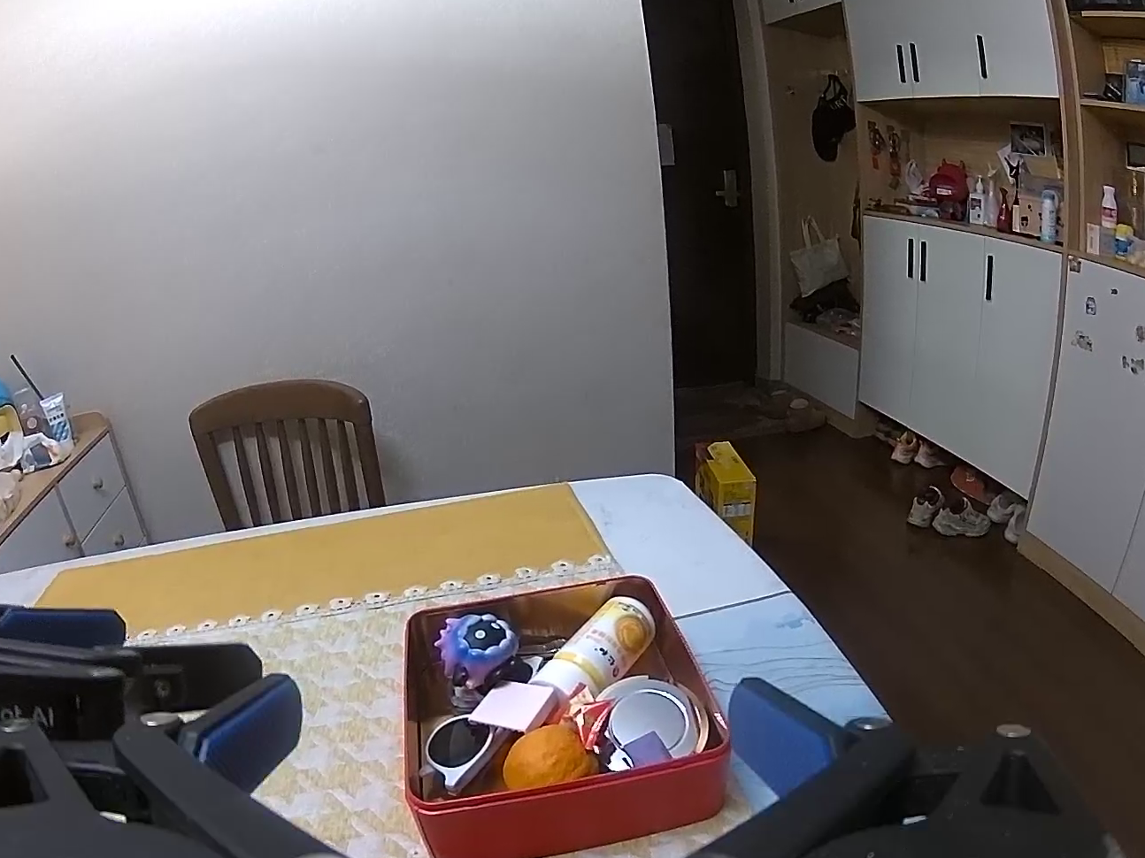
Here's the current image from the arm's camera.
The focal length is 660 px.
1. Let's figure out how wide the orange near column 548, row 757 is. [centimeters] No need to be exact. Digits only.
5
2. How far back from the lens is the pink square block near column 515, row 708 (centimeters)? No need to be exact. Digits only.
39
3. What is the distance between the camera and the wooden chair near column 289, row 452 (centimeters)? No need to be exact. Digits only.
132
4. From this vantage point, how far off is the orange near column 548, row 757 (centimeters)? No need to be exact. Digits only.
34
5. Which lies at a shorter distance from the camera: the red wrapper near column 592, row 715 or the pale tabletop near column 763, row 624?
red wrapper
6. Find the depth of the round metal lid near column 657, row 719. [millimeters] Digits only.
372
